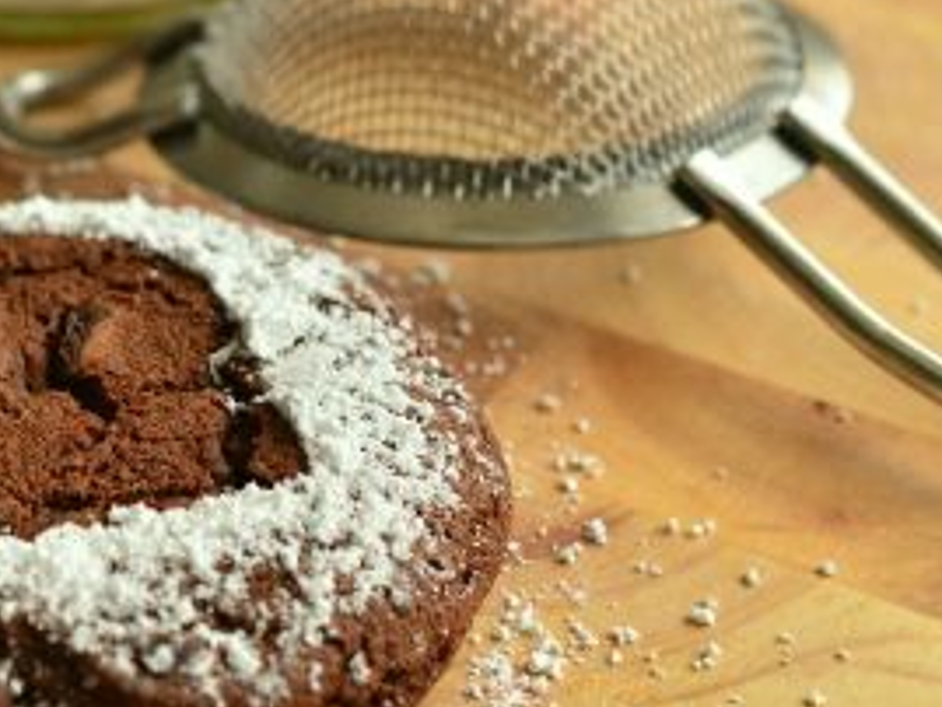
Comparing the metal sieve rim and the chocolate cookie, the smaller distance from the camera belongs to the chocolate cookie.
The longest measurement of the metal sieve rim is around 7.2 centimetres.
